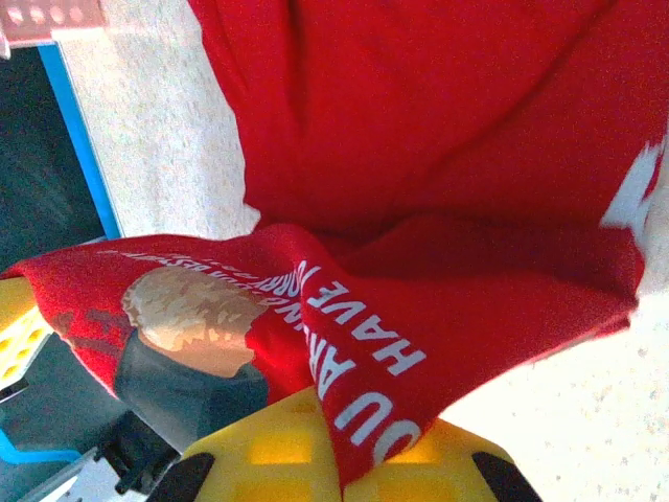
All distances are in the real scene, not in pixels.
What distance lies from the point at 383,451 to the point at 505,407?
217mm

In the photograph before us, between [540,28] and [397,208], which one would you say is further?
[397,208]

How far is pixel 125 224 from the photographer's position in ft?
1.803

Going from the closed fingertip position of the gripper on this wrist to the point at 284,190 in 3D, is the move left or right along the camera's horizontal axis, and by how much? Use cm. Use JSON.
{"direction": "left", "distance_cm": 3.8}

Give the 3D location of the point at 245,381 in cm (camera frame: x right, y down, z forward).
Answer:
(-2.6, 3.6, 11.8)

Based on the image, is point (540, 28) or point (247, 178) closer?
point (540, 28)

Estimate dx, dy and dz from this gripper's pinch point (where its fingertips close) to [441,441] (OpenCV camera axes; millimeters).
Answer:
(16, -4, -26)

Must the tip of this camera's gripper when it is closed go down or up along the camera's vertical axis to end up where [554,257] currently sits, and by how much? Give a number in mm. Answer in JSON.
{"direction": "up", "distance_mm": 33}

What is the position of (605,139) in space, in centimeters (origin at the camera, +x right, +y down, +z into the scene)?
(10.7, -4.6, 16.0)

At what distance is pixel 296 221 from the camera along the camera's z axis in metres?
0.294

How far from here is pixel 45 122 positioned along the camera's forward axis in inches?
21.98

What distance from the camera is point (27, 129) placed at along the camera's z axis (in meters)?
0.545

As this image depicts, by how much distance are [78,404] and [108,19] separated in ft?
2.013

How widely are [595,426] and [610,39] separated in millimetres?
187

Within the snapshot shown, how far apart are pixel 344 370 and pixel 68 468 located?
0.823 metres

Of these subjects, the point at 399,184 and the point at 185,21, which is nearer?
the point at 399,184

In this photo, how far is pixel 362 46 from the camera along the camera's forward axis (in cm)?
21.0

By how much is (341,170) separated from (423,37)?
90mm

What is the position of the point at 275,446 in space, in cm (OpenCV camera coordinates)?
(-1.1, 3.3, 7.1)

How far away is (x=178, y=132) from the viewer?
0.368 metres

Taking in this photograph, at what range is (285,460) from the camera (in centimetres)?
7.2

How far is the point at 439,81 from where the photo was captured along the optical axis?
0.629ft

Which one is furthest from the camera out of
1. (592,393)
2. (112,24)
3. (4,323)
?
(112,24)

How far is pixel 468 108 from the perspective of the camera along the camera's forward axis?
0.189 metres

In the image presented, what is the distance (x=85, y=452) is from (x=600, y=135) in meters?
0.880

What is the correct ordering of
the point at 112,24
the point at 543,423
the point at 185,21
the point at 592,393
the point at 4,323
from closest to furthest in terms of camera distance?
the point at 4,323
the point at 592,393
the point at 543,423
the point at 185,21
the point at 112,24

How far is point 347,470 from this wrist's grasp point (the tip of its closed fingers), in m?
0.035
